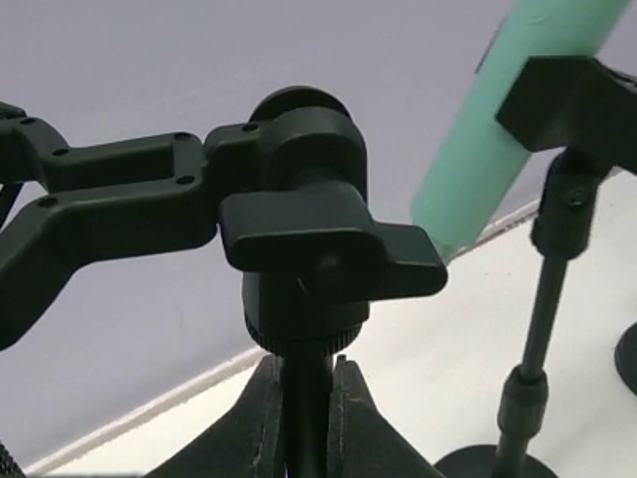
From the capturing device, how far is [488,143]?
8.91 inches

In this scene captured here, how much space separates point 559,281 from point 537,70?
0.107 metres

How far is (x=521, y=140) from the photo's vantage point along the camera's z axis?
0.726ft

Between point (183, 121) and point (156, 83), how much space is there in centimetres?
3.2

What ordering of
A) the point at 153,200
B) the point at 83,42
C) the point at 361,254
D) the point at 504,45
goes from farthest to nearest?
the point at 83,42, the point at 504,45, the point at 153,200, the point at 361,254

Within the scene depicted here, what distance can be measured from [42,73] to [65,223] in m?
0.276

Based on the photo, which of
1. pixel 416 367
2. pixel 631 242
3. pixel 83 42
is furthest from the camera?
pixel 631 242

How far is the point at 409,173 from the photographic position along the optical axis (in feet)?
1.926

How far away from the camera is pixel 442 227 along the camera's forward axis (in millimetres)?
250

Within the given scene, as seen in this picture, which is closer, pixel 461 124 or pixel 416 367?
pixel 461 124

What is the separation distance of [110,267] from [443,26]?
0.330 m

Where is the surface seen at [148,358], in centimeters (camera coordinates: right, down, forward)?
(-13.8, 9.7, 50.1)

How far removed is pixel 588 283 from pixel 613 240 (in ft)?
0.276

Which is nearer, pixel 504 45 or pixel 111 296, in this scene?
pixel 504 45

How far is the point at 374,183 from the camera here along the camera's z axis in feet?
1.857

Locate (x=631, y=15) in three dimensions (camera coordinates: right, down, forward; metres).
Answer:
(0.340, -0.242, 0.683)

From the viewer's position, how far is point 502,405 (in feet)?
1.094

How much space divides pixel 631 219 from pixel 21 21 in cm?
61.0

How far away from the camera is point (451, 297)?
0.595 meters

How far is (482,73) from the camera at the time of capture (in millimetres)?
226

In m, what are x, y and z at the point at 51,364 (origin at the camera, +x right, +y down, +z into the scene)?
(-0.194, 0.091, 0.450)

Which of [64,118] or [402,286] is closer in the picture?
[402,286]

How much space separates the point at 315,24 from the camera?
1.493 ft
